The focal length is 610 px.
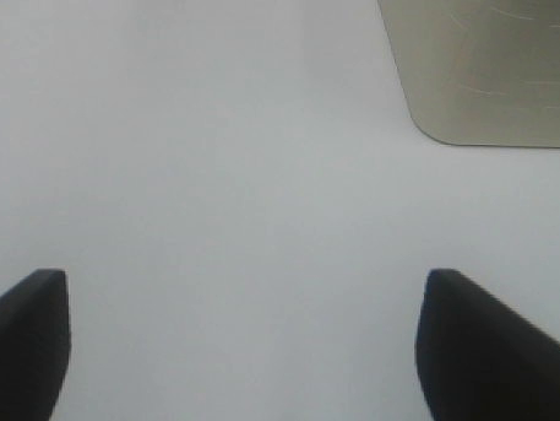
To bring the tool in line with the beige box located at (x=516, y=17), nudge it right.
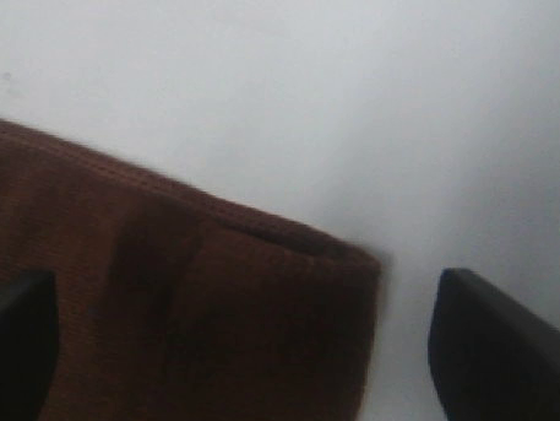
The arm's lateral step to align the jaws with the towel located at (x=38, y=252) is 5.0 cm left.
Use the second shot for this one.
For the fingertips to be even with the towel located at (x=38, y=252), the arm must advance 3.3 cm.
